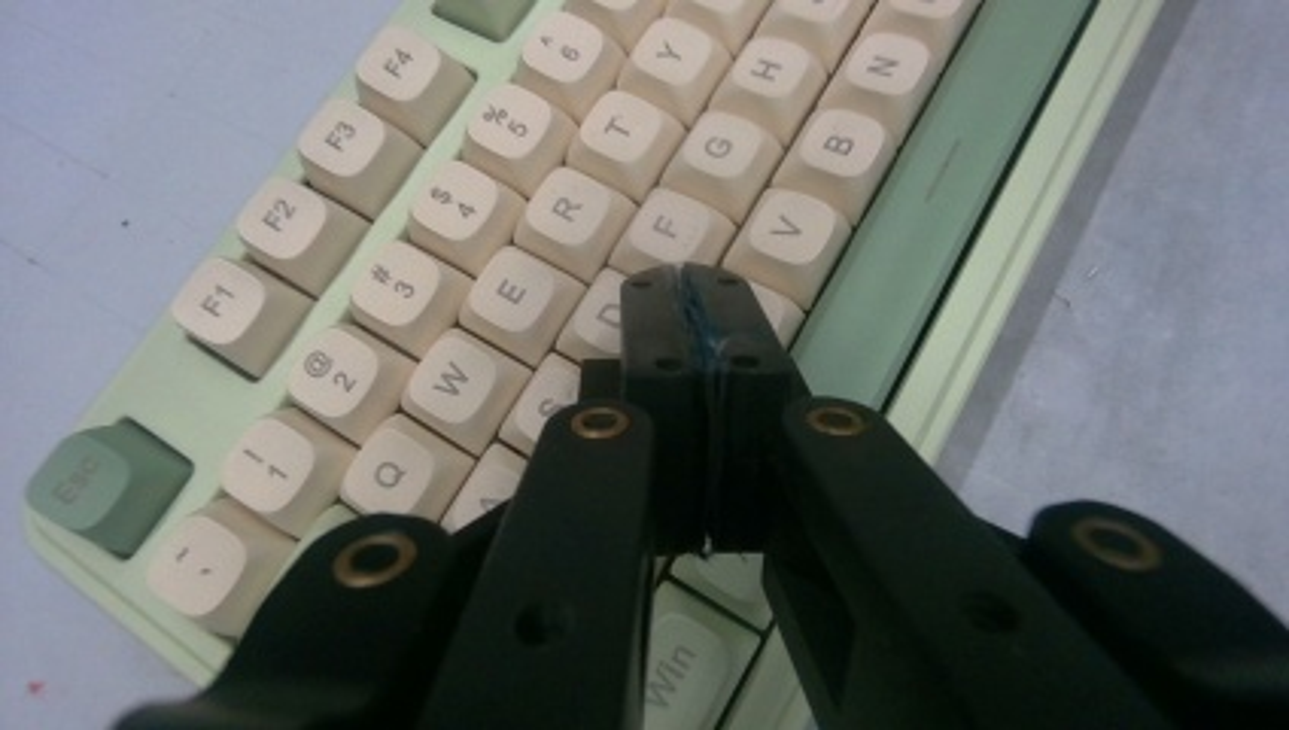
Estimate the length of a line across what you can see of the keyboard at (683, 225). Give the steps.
Actual size ~ 20.5 cm
Edges: (91, 407), (1115, 93)
Size in pixels = sqrt((1115 - 91)**2 + (407 - 93)**2) = 1071 px
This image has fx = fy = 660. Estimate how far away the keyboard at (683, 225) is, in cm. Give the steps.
Depth = focal length * actual size / size in pixels = 660 * 20.5 / 1071 = 12.6 cm
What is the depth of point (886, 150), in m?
0.118
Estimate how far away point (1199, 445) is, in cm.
12.1
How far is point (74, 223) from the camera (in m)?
0.183
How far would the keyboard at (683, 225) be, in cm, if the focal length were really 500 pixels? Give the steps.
Depth = focal length * actual size / size in pixels = 500 * 20.5 / 1071 = 9.6 cm
